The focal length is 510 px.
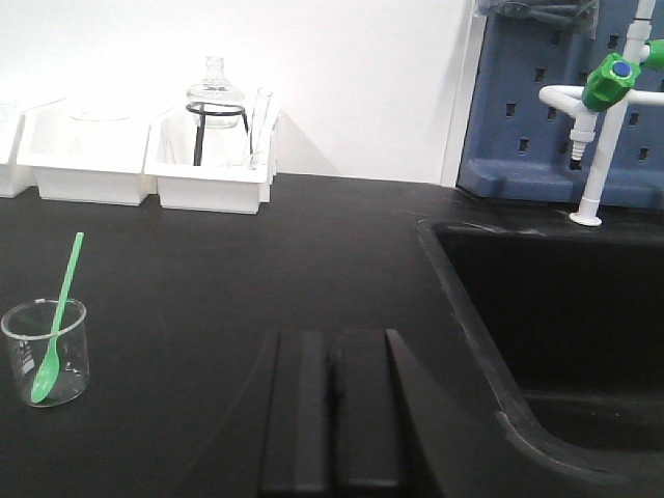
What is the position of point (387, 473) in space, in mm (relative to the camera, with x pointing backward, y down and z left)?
(-77, 36, -8)

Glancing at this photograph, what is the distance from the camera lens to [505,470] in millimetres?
72

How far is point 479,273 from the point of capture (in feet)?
2.415

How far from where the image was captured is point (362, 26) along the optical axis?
812mm

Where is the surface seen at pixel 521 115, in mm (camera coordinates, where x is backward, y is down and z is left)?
(-847, -194, -313)

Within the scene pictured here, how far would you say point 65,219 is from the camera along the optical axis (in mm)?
632

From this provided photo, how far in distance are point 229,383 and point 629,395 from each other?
2.316 ft

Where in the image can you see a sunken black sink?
(458, 259)

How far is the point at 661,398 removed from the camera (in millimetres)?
817

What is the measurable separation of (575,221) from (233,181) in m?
0.509

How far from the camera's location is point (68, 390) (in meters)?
0.351

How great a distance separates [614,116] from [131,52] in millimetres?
729

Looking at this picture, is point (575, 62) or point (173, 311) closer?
point (173, 311)

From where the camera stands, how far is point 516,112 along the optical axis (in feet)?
2.773

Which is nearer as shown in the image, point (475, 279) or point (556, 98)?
point (556, 98)

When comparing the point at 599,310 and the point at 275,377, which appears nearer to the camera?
the point at 275,377

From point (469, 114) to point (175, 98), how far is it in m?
0.489

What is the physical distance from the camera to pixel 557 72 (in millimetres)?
821
